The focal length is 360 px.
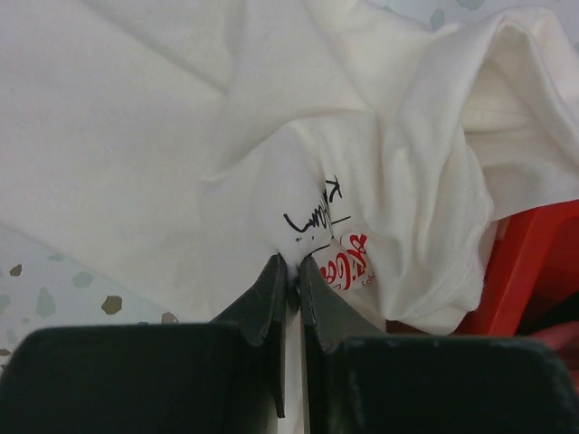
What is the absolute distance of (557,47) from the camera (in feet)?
0.507

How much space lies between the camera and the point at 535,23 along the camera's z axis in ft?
0.499

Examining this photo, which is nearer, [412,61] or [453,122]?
[453,122]

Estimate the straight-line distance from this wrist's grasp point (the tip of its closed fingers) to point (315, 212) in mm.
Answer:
24

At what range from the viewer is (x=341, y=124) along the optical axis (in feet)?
0.570

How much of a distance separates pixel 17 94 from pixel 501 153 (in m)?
0.261

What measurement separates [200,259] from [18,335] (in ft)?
0.470

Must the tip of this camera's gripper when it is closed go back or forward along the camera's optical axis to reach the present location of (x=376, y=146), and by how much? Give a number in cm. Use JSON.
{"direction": "forward", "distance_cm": 2.5}

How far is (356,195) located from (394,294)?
4.8 cm

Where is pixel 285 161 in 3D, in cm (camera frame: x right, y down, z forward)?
(-0.5, -2.8, 16.5)

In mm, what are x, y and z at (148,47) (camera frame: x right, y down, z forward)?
(-82, -97, 195)

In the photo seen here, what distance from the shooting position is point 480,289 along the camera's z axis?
0.160m

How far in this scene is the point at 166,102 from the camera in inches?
7.98

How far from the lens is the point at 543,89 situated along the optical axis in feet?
0.487

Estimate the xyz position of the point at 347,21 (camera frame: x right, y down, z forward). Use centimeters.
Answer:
(2.7, -10.7, 18.8)

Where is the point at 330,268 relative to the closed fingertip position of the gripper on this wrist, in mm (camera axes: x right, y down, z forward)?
(16, 2, 6)

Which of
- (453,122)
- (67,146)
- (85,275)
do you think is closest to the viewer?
(453,122)

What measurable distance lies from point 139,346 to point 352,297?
0.488 ft

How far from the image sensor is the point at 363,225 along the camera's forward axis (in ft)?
0.547

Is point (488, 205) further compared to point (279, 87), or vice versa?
point (279, 87)

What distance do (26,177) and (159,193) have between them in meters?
0.081

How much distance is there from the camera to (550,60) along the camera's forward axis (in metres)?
0.155

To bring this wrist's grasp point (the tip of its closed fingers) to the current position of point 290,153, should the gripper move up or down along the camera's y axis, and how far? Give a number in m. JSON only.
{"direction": "up", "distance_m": 0.050}

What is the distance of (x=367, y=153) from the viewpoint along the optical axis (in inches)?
6.75

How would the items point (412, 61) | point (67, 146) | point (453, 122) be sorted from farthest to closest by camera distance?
point (67, 146), point (412, 61), point (453, 122)

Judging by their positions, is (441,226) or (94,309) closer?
(441,226)

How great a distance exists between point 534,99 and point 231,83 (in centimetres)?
14.9
